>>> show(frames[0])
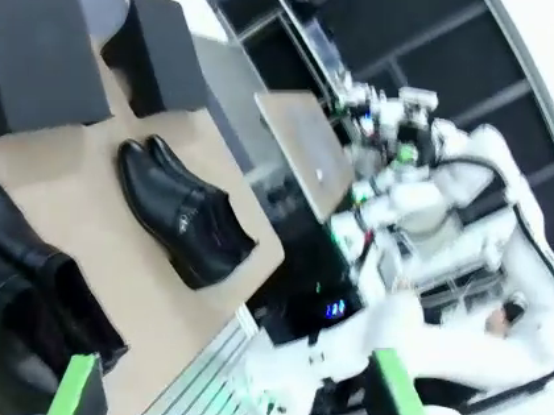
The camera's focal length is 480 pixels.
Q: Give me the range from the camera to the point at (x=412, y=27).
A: 4.21 metres
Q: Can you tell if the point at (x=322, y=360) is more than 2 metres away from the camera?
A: no
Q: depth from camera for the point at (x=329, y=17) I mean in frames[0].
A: 4.46 metres
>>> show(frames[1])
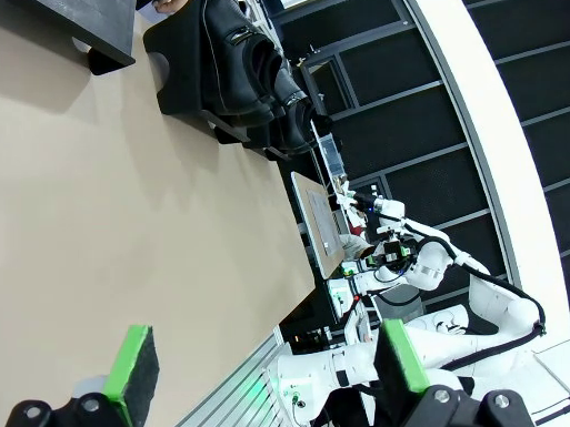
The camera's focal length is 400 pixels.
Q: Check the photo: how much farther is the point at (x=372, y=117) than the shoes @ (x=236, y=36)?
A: 4.16 metres
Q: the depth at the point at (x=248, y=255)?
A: 0.74 metres
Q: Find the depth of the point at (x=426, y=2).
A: 4.31 metres
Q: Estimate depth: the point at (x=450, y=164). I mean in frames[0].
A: 0.99 metres
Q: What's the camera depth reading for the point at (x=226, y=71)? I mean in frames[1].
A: 0.57 metres
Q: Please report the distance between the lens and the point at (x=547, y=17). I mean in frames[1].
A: 3.86 metres
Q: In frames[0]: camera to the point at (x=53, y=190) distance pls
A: 0.58 metres
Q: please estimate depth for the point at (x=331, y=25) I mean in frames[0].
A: 4.47 metres
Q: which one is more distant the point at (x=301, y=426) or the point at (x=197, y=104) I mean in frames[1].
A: the point at (x=301, y=426)
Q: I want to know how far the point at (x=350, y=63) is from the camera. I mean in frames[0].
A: 4.51 metres
